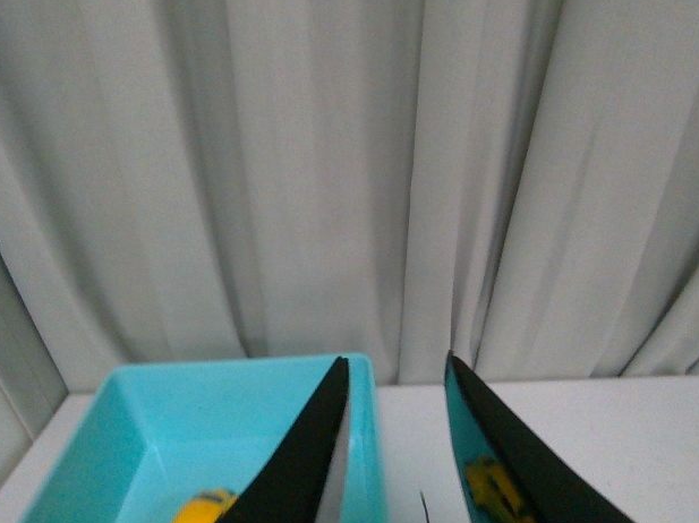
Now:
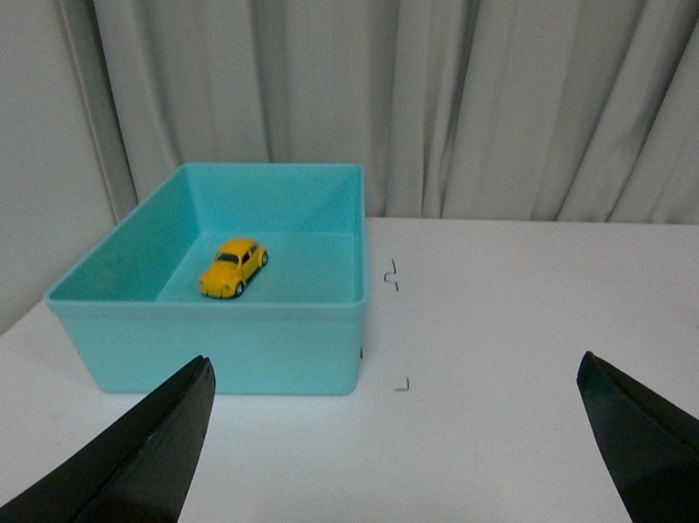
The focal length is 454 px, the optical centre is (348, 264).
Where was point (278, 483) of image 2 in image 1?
out of view
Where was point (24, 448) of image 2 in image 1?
out of view
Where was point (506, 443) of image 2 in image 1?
out of view
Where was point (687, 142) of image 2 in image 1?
out of view
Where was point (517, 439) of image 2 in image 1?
out of view
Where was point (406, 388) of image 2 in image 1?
out of view
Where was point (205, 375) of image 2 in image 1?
on the gripper
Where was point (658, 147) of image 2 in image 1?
out of view
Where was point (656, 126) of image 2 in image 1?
out of view
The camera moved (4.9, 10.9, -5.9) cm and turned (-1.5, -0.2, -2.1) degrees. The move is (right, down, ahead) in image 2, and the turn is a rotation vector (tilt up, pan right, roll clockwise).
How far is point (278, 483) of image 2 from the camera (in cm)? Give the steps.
In image 1: out of view, so can't triangulate
Depth ~ 34.1 cm
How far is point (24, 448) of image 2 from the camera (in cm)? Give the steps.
In image 1: out of view, so can't triangulate
Depth ~ 35.7 cm
